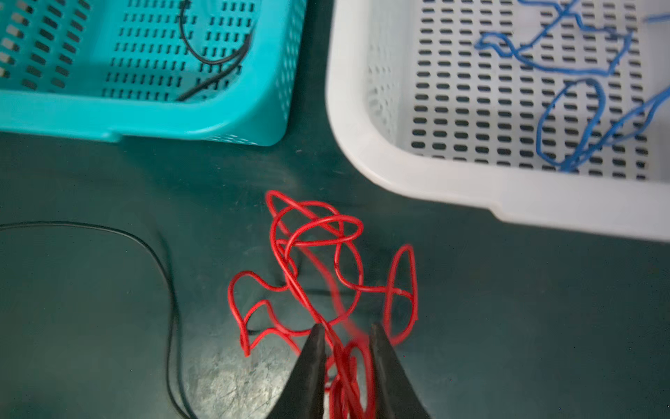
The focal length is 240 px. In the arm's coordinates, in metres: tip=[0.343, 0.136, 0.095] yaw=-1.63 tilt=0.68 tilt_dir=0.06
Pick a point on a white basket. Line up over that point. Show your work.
White basket: at (406, 64)
Where the gripper would land: (353, 300)
Error right in the image ≈ 0.044 m
Error up in the image ≈ 0.172 m
Image right, in the arm's axes = (cos(yaw), sin(yaw)) = (cos(-1.63), sin(-1.63)) = (-0.059, -0.998)
Image up, in the arm's axes = (-sin(yaw), cos(yaw)) = (0.998, -0.059)
Move = error right × image right + error up × image up = 0.044 × (-0.059, -0.998) + 0.172 × (0.998, -0.059) = (0.169, -0.054) m
New position = tip + move = (0.343, 0.136) + (0.169, -0.054) = (0.512, 0.082) m
Distance to move = √(0.169² + (-0.054)²) = 0.177 m
Lined up already (within 0.02 m)? 0.177 ≥ 0.02, so no
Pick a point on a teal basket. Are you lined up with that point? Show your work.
Teal basket: at (98, 67)
Where the gripper would land: (353, 300)
Error right in the image ≈ -0.236 m
Error up in the image ≈ 0.190 m
Image right, in the arm's axes = (cos(yaw), sin(yaw)) = (cos(-1.63), sin(-1.63)) = (-0.059, -0.998)
Image up, in the arm's axes = (-sin(yaw), cos(yaw)) = (0.998, -0.059)
Move = error right × image right + error up × image up = -0.236 × (-0.059, -0.998) + 0.190 × (0.998, -0.059) = (0.204, 0.224) m
New position = tip + move = (0.343, 0.136) + (0.204, 0.224) = (0.547, 0.360) m
Distance to move = √(0.204² + 0.224²) = 0.303 m
Lined up (within 0.02 m)? 0.303 ≥ 0.02, so no
